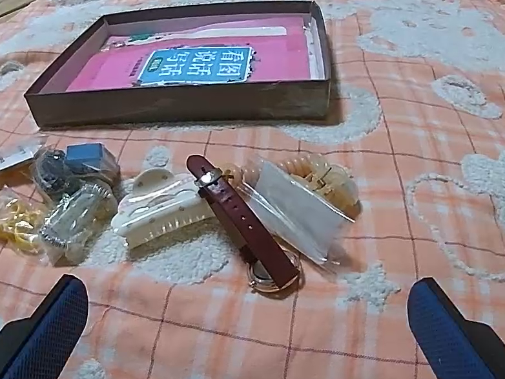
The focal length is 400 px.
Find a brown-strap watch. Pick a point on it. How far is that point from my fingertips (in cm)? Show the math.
Where the fingertips would meet: pixel (250, 281), depth ≈ 12.9 cm
Brown-strap watch: pixel (245, 229), depth ≈ 23.2 cm
Forward = object depth - fingertip depth = 23.2 - 12.9 = 10.3 cm
Right of the fingertips ≈ -0.2 cm
Down from the fingertips ≈ -0.2 cm
Straight-line distance = √(forward² + right² + down²) = √(10.3² + (-0.2)² + (-0.2)²) = 10.3 cm
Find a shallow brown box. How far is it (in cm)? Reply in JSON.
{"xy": [55, 107], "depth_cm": 35.8}
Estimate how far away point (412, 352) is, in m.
0.194
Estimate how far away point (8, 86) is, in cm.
45.9
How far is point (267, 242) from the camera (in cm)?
23.2
